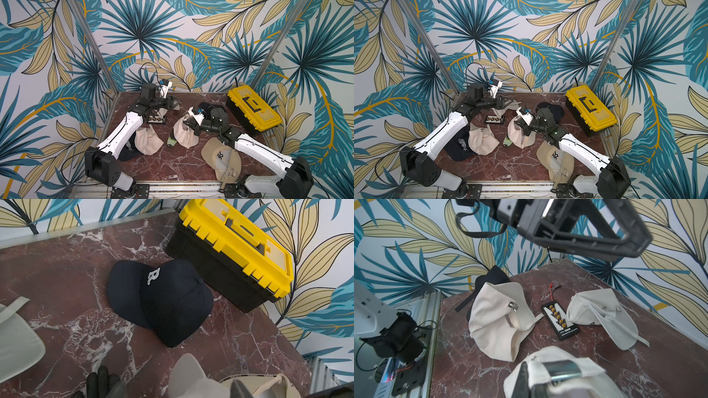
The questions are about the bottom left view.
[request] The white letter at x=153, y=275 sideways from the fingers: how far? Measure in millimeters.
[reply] left: 55 millimeters
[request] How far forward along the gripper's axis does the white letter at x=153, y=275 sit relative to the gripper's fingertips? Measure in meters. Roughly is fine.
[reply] 0.35 meters
